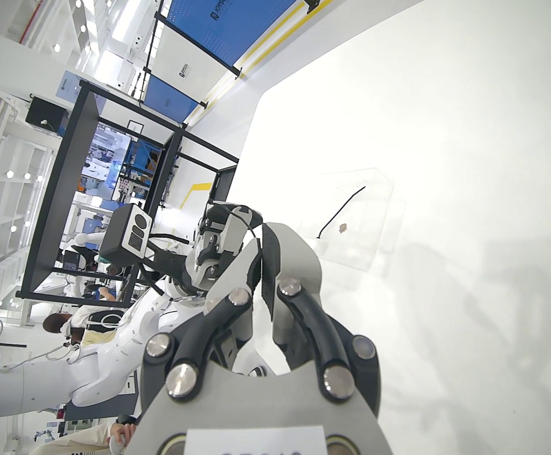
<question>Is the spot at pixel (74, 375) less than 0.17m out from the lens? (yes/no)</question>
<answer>No.</answer>
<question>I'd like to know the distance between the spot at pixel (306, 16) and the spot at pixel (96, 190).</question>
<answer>3.920m.</answer>
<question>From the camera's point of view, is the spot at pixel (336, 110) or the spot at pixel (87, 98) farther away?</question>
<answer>The spot at pixel (87, 98).</answer>
